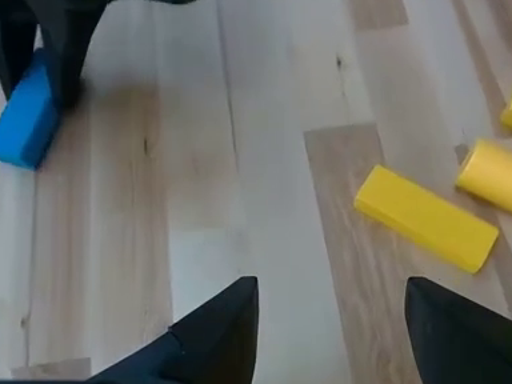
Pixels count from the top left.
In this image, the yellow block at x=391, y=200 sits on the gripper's right.
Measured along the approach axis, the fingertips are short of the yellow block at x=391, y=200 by 13.0 centimeters.
